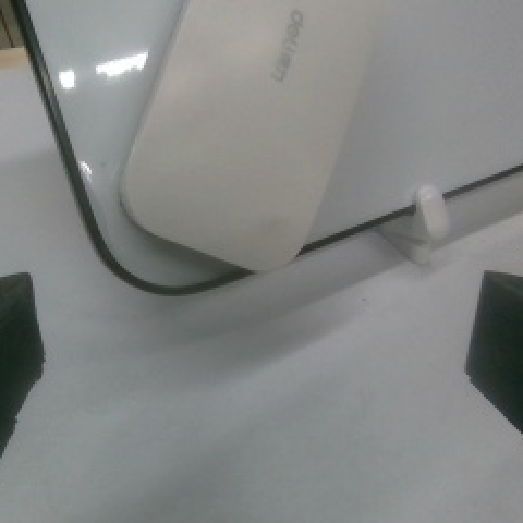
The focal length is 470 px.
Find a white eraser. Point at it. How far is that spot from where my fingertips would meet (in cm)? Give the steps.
Where the fingertips would meet: at (247, 293), depth ≈ 11.4 cm
White eraser: at (232, 162), depth ≈ 14.5 cm
Forward = object depth - fingertip depth = 14.5 - 11.4 = 3.1 cm
Right of the fingertips ≈ -0.2 cm
Down from the fingertips ≈ -3.8 cm
Distance = √(forward² + right² + down²) = √(3.1² + (-0.2)² + (-3.8)²) = 4.9 cm
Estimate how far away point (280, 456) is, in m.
0.155
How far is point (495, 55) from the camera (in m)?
0.212
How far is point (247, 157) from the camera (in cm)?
14.6
